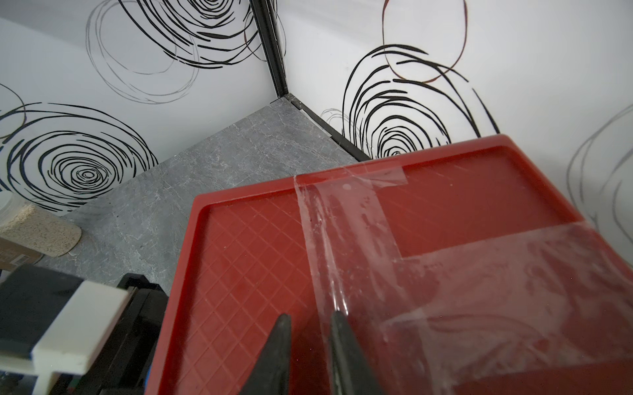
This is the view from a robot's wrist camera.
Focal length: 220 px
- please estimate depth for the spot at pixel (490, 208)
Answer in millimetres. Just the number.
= 114
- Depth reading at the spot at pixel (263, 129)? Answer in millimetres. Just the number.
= 557
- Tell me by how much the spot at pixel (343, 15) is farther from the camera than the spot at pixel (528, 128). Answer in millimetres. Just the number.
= 132
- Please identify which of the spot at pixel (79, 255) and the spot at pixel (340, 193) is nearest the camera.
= spot at pixel (340, 193)
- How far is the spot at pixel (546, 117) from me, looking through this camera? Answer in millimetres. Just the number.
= 211
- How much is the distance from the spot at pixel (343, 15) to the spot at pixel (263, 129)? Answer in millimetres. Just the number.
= 287
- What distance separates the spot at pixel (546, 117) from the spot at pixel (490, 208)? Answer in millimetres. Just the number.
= 182
